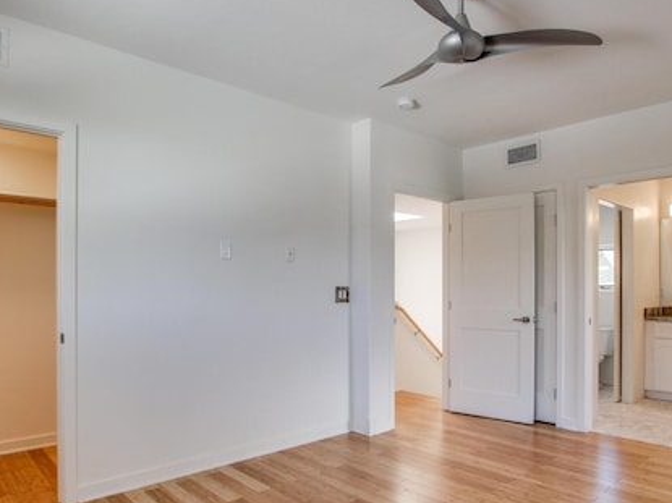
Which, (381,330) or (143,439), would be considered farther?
(381,330)

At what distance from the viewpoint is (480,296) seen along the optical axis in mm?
4599

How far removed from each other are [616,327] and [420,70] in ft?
13.1

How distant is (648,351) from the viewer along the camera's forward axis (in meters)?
5.16

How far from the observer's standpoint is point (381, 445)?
3.75m

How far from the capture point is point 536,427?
4.13 m

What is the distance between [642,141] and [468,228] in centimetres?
160

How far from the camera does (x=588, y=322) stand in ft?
13.2

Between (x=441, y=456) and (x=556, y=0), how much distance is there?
291 centimetres

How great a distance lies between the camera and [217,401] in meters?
3.41

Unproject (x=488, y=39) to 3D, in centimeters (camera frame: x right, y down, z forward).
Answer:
(71, -97, 230)

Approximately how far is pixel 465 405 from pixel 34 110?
4.04m

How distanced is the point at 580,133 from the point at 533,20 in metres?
1.89

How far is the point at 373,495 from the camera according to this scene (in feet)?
9.27

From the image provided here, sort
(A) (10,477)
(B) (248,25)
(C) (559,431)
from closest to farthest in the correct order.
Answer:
(B) (248,25) < (A) (10,477) < (C) (559,431)

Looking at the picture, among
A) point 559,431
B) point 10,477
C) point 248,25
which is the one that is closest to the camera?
point 248,25

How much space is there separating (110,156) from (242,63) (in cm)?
98

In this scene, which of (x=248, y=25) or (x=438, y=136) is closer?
(x=248, y=25)

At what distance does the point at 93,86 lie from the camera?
3.06m

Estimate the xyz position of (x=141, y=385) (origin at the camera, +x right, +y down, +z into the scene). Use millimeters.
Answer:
(-1174, 828, 3096)

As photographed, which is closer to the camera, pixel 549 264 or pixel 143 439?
pixel 143 439

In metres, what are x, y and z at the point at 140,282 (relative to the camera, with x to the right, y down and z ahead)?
(-1.18, 0.20, 3.13)

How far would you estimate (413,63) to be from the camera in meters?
3.14
